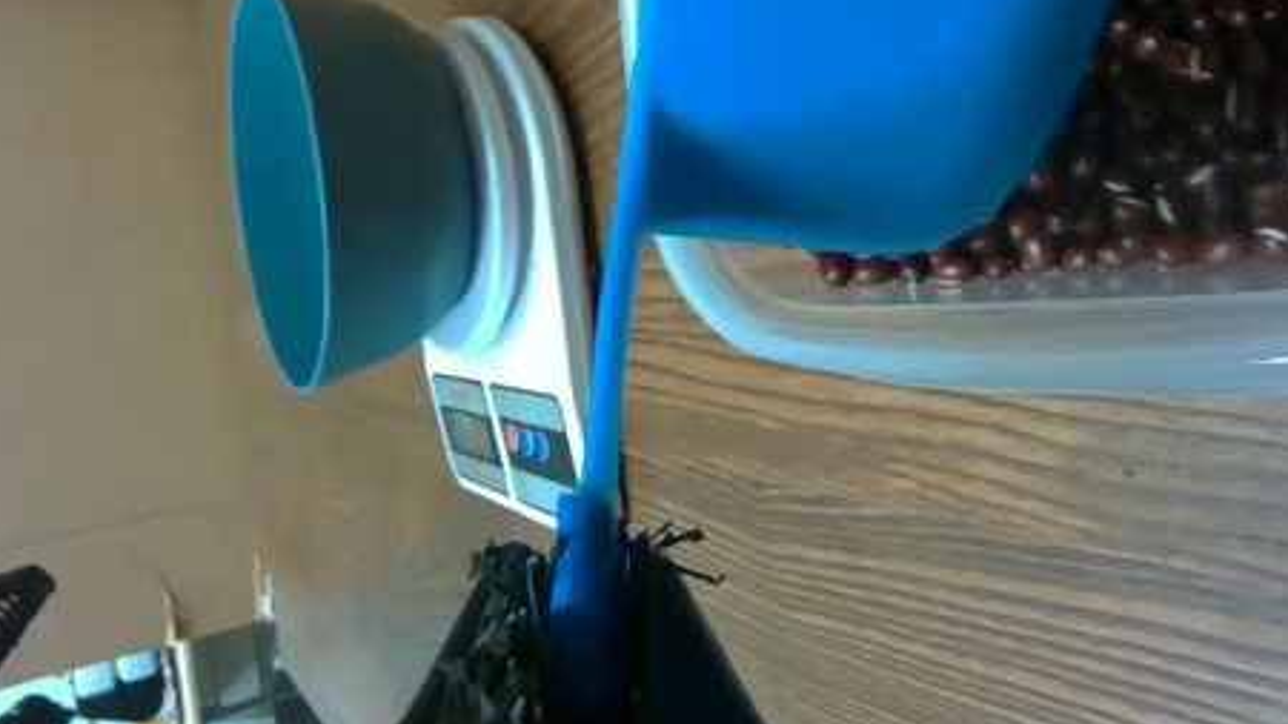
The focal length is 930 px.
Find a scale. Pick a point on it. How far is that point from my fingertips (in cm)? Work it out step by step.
Where the fingertips would meet: at (608, 597), depth ≈ 9.5 cm
Scale: at (508, 347), depth ≈ 38.7 cm
Ahead = object depth − fingertip depth = 38.7 − 9.5 = 29.2 cm
Right of the fingertips ≈ -4.2 cm
Down from the fingertips ≈ 0.3 cm
Straight-line distance = √(ahead² + right² + down²) = √(29.2² + (-4.2)² + 0.3²) = 29.5 cm
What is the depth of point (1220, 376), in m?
0.106
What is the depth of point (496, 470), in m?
0.432
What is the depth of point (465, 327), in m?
0.381
